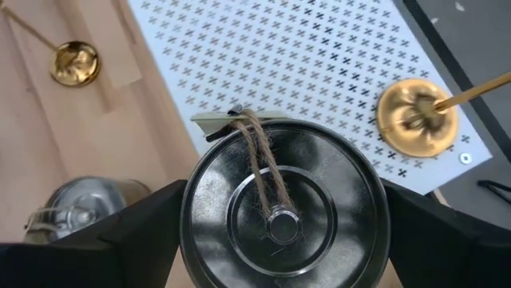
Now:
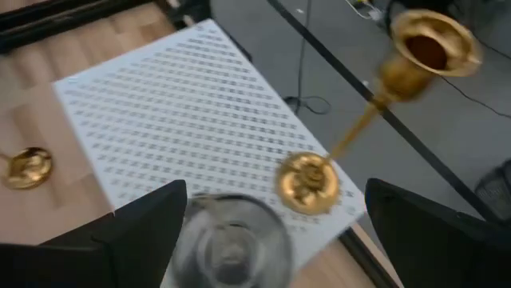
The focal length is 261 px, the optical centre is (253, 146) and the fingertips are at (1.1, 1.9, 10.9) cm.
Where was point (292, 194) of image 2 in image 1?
[394, 130]
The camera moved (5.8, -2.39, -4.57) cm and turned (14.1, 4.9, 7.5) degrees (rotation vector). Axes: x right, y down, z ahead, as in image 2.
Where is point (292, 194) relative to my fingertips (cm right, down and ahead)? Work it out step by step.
Same point in image 1: (394, 130)
Lens distortion: small
Without the rotation = (394, 130) rotated by (-14.1, -4.9, -7.5) degrees = (368, 178)
Disparity in x = 368 - 292 = 76 px
Pixels from centre = 368 - 253 = 115 px
Depth = (focal length * move right - pixels from centre * move ahead) / disparity = (261 * 5.8 - 115 * (-4.57)) / 76 = (1513.8 - (-525.55)) / 76 = 2039.35 / 76 = 26.8 cm
Right of the camera = (x - centre x) * depth / focal length = (292 - 253) * 26.8 / 261 = 4.0 cm
Down from the camera = (y - centre y) * depth / focal length = (194 - 146) * 26.8 / 261 = 4.9 cm
From the fingertips = (right, down, depth) - fingertips = (4.0, 4.9, 26.8) - (1.1, 1.9, 10.9) = (2.9, 3.0, 15.9) cm
Between the fingers? no
